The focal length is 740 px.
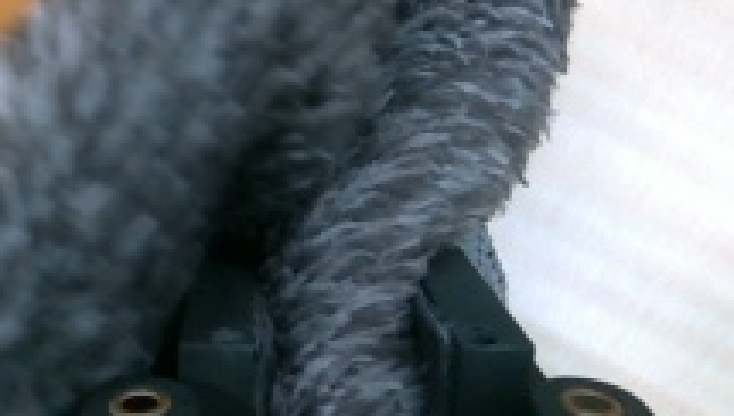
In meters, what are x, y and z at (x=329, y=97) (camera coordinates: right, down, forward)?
(-0.005, -0.013, 0.090)

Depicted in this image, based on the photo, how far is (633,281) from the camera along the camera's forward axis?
0.557ft

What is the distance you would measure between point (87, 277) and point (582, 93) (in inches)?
5.39

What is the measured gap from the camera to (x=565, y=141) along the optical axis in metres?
0.18

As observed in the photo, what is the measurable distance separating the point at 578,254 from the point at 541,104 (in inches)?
3.00

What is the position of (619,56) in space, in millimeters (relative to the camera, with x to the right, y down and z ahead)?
(58, -36, 187)

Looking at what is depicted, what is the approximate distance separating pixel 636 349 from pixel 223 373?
0.12 m

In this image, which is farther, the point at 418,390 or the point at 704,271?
the point at 704,271

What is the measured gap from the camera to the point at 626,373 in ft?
0.54

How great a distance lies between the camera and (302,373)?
8.2 cm

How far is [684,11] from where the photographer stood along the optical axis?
19.4cm

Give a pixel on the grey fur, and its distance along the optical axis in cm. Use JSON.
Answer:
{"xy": [356, 172], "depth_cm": 9.3}

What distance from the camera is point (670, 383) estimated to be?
0.540ft

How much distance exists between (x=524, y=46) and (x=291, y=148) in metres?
0.03

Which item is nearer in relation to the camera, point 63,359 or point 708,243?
point 63,359

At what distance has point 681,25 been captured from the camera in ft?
0.63

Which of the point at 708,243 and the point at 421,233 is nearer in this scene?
the point at 421,233

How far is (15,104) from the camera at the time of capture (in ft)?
0.22
